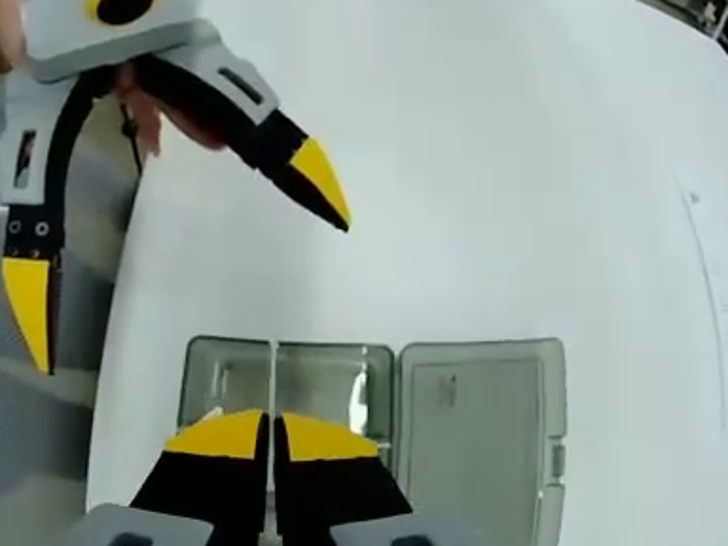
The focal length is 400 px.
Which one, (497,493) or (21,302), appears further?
(497,493)

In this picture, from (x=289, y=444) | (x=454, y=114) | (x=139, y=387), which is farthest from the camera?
(x=454, y=114)

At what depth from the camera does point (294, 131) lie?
7.28 inches

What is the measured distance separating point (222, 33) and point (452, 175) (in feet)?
0.98

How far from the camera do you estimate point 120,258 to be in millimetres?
288

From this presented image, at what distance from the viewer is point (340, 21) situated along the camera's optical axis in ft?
1.28

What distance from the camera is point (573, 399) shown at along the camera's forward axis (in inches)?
10.41

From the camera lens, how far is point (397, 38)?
386 mm

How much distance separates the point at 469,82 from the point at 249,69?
27.2cm

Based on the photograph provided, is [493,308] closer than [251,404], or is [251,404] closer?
[251,404]

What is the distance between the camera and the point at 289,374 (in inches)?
9.85

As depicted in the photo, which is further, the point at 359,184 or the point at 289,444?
the point at 359,184

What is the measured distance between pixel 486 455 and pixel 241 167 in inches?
10.98

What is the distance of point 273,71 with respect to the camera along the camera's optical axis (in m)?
0.35

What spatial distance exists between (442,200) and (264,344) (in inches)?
7.11

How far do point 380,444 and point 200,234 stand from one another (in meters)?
0.20

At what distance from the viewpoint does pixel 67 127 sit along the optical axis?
129 millimetres

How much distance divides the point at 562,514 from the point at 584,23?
0.62 metres

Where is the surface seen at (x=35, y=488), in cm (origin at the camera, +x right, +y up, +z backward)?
(-24.8, -18.9, -20.8)

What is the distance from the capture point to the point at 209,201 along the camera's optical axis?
293 mm

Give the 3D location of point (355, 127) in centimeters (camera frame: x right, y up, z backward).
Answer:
(-0.4, 12.4, -33.1)

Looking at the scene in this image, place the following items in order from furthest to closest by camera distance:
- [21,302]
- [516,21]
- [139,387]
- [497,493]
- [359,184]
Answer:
[516,21] → [359,184] → [139,387] → [497,493] → [21,302]

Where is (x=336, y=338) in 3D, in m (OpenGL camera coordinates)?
(-0.017, -0.043, -0.265)
